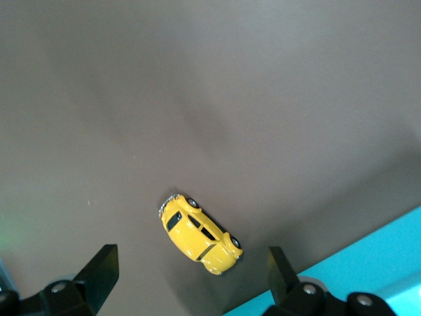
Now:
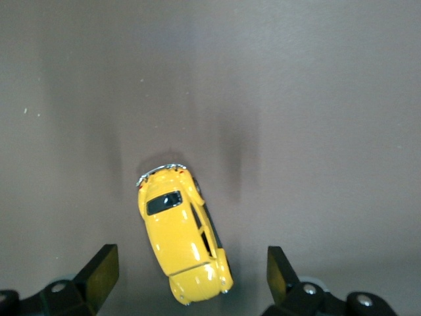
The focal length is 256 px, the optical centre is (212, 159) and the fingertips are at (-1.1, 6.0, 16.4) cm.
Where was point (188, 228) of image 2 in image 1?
[192, 229]
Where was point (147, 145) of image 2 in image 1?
[155, 191]
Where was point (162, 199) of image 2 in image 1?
[172, 219]
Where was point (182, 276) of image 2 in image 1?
[205, 257]
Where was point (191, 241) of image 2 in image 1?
[197, 236]
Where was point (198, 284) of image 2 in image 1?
[218, 259]
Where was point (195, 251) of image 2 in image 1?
[204, 240]
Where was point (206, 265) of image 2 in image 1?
[216, 246]
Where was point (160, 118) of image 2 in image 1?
[154, 173]
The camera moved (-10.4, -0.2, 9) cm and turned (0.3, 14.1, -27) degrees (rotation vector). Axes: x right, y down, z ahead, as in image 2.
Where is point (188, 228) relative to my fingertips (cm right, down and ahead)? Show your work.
In image 1: (192, 229)
Lens distortion: small
With the camera's turn undone = (192, 229) rotated by (-0.3, -14.1, 27) degrees = (95, 202)
Shift in x = 95 - 188 = -93 px
Pixels from centre = 95 - 212 = -117 px
Depth = (focal length * move right - pixels from centre * move ahead) / shift = (256 * (-10.4) - (-117) * 9) / (-93) = (-2662.4 - (-1053)) / (-93) = -1609.4 / (-93) = 17.3 cm
Right of the camera = (x - centre x) * depth / focal length = (188 - 212) * 17.3 / 256 = -1.6 cm
Down from the camera = (y - centre y) * depth / focal length = (228 - 159) * 17.3 / 256 = 4.7 cm
Offset = (right, down, depth) - fingertips = (-1.6, 4.7, 17.3) - (-1.1, 6.0, 16.4) = (-0.5, -1.3, 0.9) cm
Between the fingers? maybe
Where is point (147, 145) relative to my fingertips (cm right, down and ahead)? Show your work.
In image 1: (155, 191)
Lens distortion: small
With the camera's turn undone = (155, 191) rotated by (-0.3, -14.1, 27) degrees = (76, 148)
Shift in x = 76 - 147 = -71 px
Pixels from centre = 76 - 212 = -136 px
Depth = (focal length * move right - pixels from centre * move ahead) / shift = (256 * (-10.4) - (-136) * 9) / (-71) = (-2662.4 - (-1224)) / (-71) = -1438.4 / (-71) = 20.3 cm
Right of the camera = (x - centre x) * depth / focal length = (147 - 212) * 20.3 / 256 = -5.2 cm
Down from the camera = (y - centre y) * depth / focal length = (145 - 159) * 20.3 / 256 = -1.1 cm
Offset = (right, down, depth) - fingertips = (-5.2, -1.1, 20.3) - (-1.1, 6.0, 16.4) = (-4.1, -7.1, 3.9) cm
Between the fingers? no
